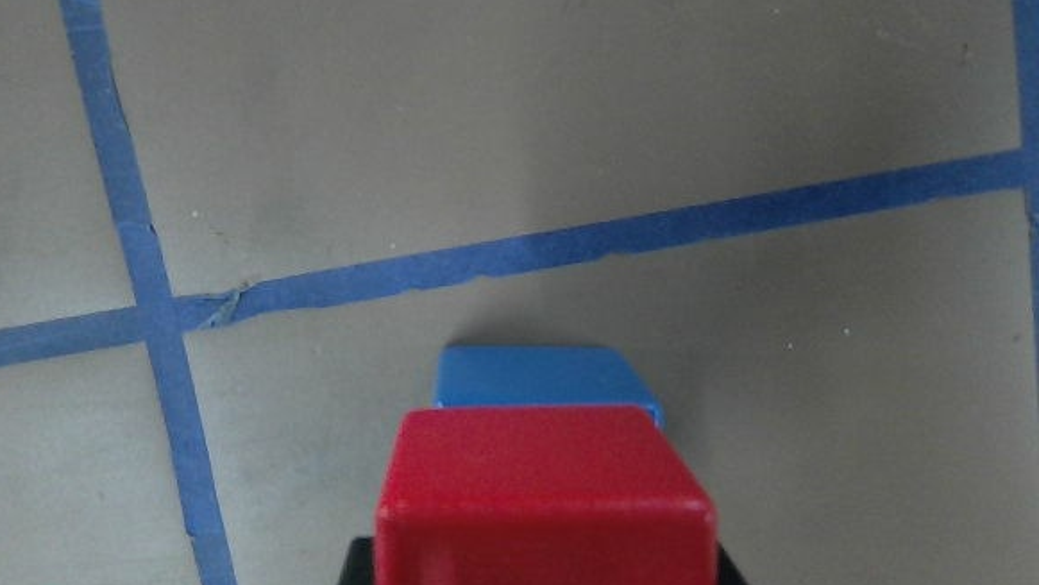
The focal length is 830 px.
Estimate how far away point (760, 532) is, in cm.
23.3
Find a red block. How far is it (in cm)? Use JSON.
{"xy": [548, 534], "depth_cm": 11.7}
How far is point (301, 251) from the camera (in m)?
0.22
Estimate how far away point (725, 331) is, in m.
0.22
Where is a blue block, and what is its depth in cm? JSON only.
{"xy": [480, 376], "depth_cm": 19.8}
